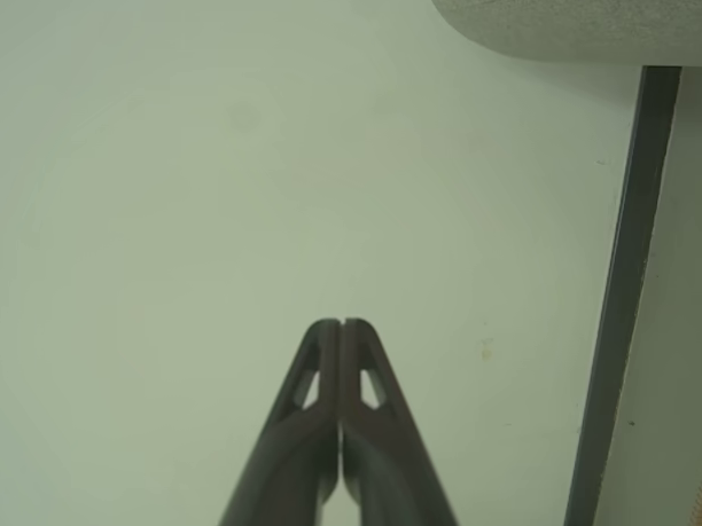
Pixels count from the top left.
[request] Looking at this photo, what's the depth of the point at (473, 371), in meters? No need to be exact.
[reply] 0.73 meters
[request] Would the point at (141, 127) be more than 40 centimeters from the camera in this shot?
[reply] yep
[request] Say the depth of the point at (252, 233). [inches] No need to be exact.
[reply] 25 inches
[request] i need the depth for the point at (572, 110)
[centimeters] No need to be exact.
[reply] 63 centimeters
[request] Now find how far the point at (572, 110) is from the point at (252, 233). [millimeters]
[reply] 374 millimeters
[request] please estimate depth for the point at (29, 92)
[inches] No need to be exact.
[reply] 21 inches
